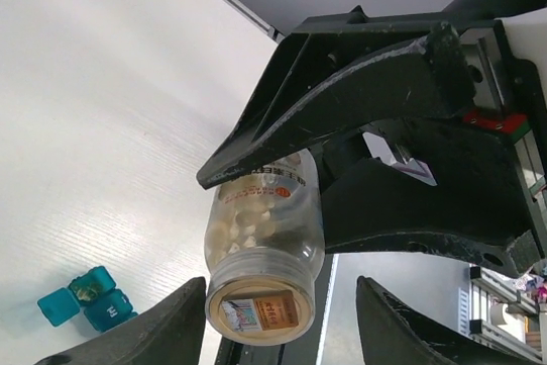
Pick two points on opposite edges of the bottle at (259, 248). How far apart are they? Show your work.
Real size: about 4.9 cm
Edge pixels: (205, 249), (324, 247)
Apparent size = sqrt((324 - 205)^2 + (249 - 247)^2) = 119 px
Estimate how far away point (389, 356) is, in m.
0.101
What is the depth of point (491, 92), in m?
0.112
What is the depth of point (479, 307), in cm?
83.6
